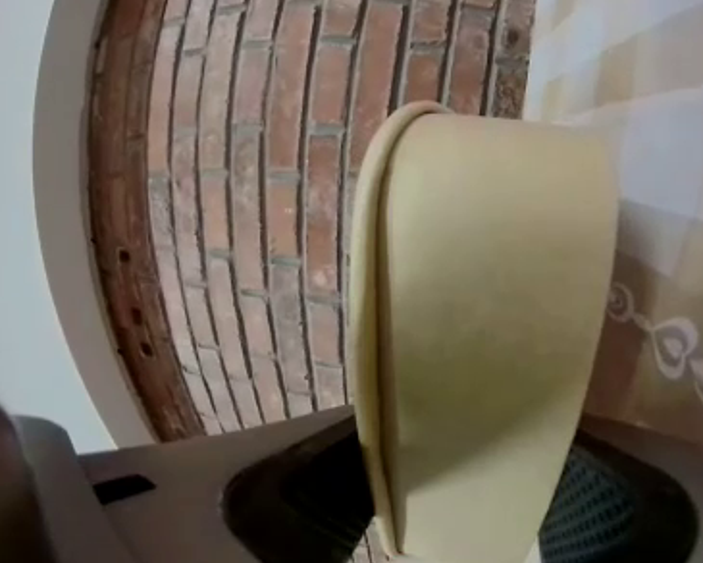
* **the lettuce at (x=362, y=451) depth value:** not found
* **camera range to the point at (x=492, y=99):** 30.9 centimeters
